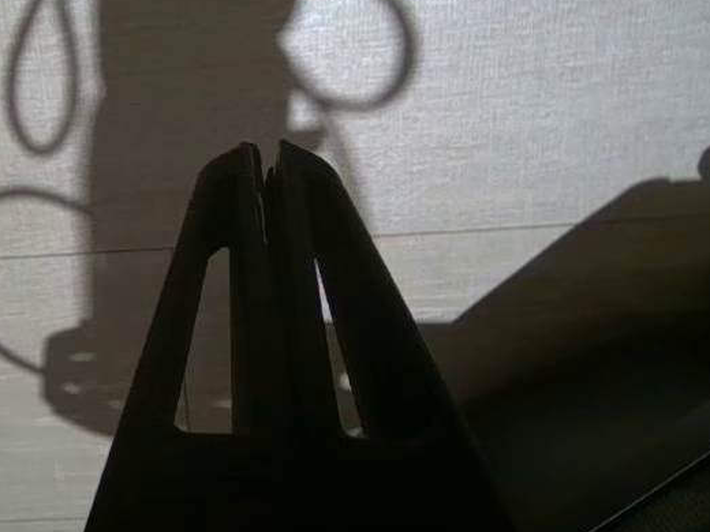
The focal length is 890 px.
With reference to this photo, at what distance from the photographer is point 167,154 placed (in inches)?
18.53

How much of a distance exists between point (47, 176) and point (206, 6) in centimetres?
12.8

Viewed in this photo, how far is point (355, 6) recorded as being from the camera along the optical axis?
451 mm

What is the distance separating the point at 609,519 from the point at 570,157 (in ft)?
0.682

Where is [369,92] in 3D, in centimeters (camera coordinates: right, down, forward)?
(0.6, -9.2, 47.3)

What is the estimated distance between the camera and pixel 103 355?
0.524 metres

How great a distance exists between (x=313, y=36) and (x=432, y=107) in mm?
74

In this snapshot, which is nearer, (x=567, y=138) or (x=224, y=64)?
(x=224, y=64)

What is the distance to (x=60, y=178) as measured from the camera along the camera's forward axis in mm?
468

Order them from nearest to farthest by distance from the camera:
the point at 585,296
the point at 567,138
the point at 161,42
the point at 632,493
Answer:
the point at 632,493
the point at 161,42
the point at 567,138
the point at 585,296

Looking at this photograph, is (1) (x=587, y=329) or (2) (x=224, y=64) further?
(1) (x=587, y=329)

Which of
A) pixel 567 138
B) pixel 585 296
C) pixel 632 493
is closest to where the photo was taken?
pixel 632 493

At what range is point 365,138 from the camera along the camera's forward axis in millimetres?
484

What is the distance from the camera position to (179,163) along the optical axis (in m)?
0.474

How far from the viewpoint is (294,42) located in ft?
1.490

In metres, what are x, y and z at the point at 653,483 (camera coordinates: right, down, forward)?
(0.109, 0.081, 0.367)

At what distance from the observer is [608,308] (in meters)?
0.553

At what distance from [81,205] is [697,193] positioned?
33.7cm

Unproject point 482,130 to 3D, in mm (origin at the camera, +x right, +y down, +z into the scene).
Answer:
(65, -73, 492)

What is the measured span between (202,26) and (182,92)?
0.119 feet

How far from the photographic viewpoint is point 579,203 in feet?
1.707

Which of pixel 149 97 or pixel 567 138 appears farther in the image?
pixel 567 138

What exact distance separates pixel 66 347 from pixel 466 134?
10.24 inches
